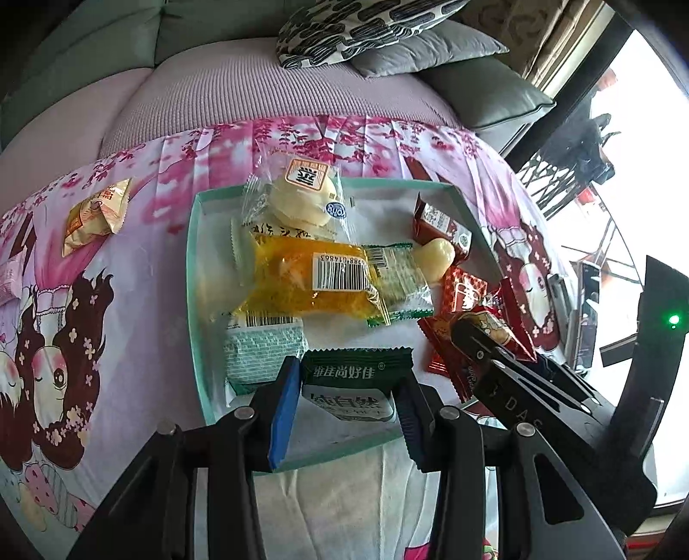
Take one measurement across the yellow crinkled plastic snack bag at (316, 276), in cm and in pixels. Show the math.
Physical size: about 4.7 cm
Edges: (314, 311), (320, 240)
Size in the image = sqrt((320 - 314)^2 + (311 - 240)^2) = 71 px
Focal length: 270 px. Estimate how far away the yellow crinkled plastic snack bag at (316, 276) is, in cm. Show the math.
Distance = focal length * physical size / size in the image = 270 * 4.7 / 71 = 17.9 cm
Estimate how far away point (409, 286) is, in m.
0.218
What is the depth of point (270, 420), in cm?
7.5
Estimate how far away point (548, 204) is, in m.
1.033
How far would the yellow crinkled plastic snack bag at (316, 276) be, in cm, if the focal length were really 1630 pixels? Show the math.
Distance = focal length * physical size / size in the image = 1630 * 4.7 / 71 = 107.9 cm
